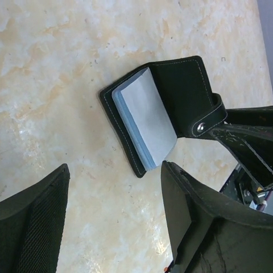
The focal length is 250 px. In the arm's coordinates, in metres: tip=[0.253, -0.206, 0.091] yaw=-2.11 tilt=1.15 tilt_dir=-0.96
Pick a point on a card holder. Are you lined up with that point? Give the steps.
Card holder: at (184, 91)
Where the gripper would land if lowered vertically: (55, 167)
Error right in the picture ≈ 0.118 m
Error up in the picture ≈ 0.080 m
Picture right, in the arm's axes = (cos(yaw), sin(yaw)) = (cos(-2.11), sin(-2.11)) = (-0.513, -0.858)
Picture up, in the arm's axes = (-sin(yaw), cos(yaw)) = (0.858, -0.513)
Move = error right × picture right + error up × picture up = 0.118 × (-0.513, -0.858) + 0.080 × (0.858, -0.513) = (0.008, -0.142) m
Target = tip + move = (0.253, -0.206) + (0.008, -0.142) = (0.261, -0.348) m
Length of the move = √(0.008² + (-0.142)²) = 0.142 m
Lined up (within 0.02 m)? 0.142 ≥ 0.02, so no
